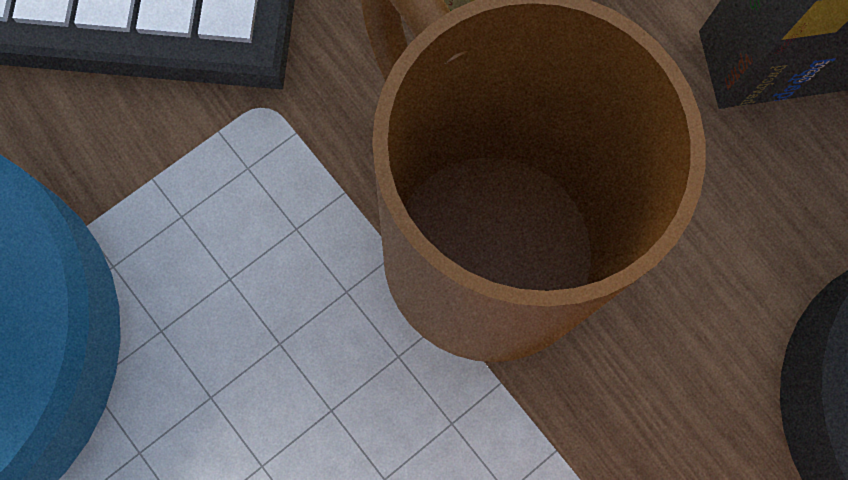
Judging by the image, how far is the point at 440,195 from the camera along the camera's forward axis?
0.274 metres

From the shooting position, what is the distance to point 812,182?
0.926 ft

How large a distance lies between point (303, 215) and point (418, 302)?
2.77 inches

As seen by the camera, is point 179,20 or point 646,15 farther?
point 646,15

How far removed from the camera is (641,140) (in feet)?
0.676

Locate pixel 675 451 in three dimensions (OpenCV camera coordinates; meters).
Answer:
(0.074, 0.063, 0.261)

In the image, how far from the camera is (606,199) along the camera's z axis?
0.802 feet

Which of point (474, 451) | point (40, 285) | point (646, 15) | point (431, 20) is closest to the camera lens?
point (431, 20)

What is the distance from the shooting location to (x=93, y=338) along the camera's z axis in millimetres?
238

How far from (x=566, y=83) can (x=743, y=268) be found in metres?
0.100

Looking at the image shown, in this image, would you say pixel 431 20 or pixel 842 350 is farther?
pixel 842 350

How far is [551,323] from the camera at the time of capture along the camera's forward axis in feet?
0.633

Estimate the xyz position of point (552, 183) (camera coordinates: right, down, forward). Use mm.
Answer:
(40, -18, 276)

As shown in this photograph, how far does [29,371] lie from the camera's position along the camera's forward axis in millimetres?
228

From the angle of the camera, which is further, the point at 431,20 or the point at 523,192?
the point at 523,192

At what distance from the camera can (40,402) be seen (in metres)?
0.226

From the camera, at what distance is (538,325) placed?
0.194 m

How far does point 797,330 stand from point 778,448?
3.5 cm

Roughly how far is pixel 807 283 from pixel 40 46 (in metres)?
0.248

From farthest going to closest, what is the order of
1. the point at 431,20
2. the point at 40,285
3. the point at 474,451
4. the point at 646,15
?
the point at 646,15
the point at 474,451
the point at 40,285
the point at 431,20

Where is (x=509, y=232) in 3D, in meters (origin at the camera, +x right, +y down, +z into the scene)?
(0.026, -0.002, 0.272)

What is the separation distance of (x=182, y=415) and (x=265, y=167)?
0.262 feet

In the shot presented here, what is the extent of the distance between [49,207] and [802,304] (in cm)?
22.3
